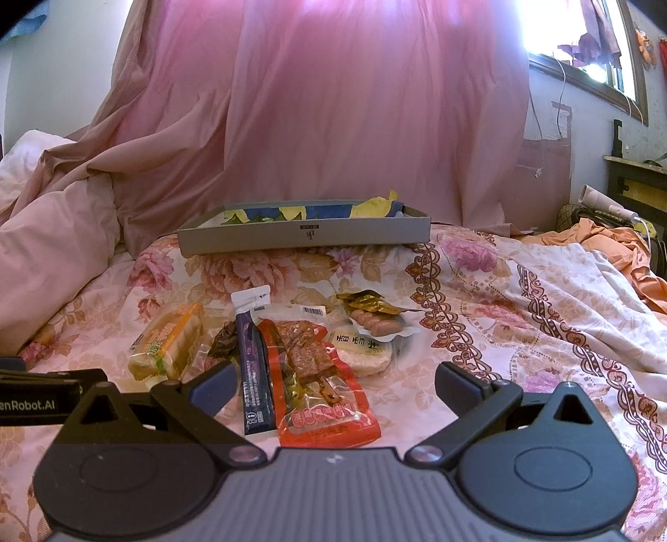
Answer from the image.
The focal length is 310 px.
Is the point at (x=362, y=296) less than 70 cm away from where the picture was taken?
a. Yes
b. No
a
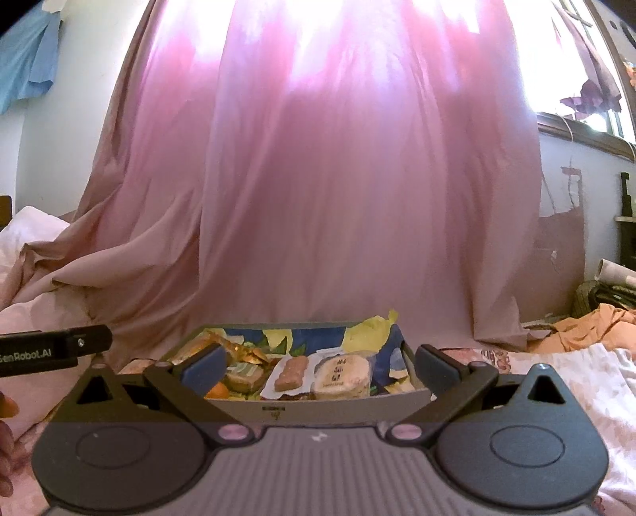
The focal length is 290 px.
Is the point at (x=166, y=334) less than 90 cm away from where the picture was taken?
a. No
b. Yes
b
